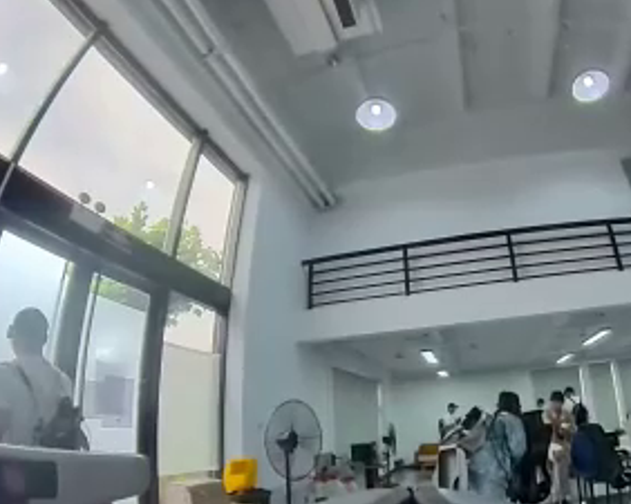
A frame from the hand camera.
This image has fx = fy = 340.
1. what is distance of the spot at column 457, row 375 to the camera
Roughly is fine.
About 246 inches from the camera.
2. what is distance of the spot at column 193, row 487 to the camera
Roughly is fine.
About 88 inches from the camera.
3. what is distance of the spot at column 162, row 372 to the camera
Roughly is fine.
About 114 inches from the camera.
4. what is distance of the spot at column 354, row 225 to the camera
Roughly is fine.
About 202 inches from the camera.
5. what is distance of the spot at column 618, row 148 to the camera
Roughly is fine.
About 142 inches from the camera.
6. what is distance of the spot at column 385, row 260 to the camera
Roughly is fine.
About 180 inches from the camera.
